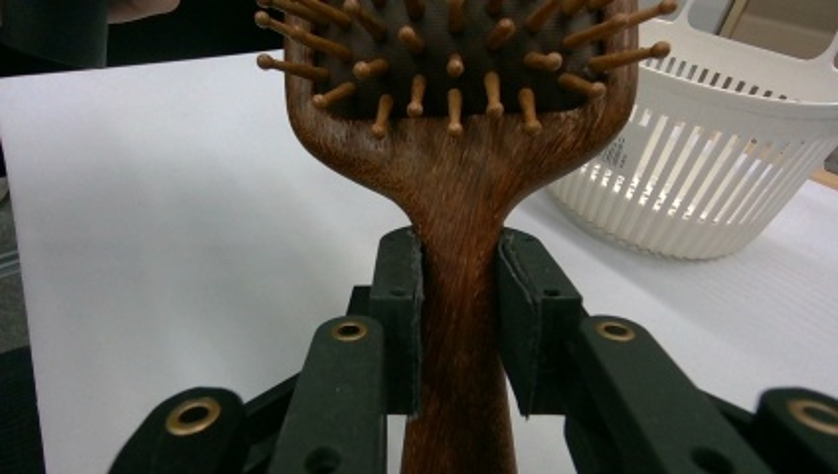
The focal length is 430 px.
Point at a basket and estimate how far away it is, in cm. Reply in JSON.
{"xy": [722, 143], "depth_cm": 20.7}
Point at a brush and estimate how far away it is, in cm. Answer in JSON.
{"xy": [461, 95], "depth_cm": 7.7}
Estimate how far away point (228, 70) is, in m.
0.438
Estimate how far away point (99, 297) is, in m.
0.201
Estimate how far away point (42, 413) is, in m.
0.158
